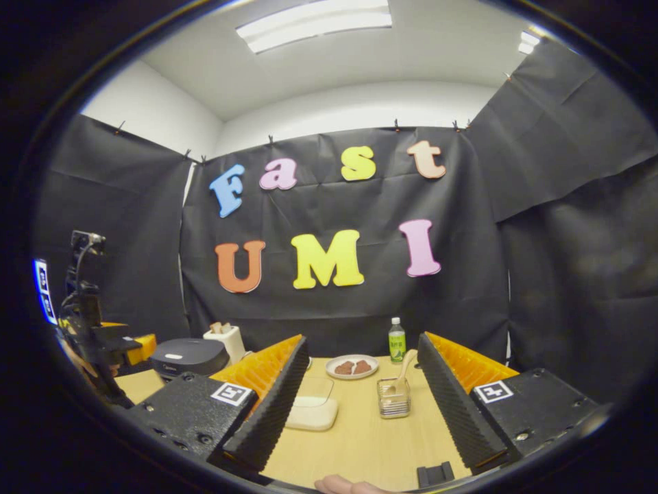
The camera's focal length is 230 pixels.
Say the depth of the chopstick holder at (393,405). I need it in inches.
Around 13.4 inches.
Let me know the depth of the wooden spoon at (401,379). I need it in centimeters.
Looks like 39.1 centimeters.
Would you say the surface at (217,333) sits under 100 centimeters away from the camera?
Yes
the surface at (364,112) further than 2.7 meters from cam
No
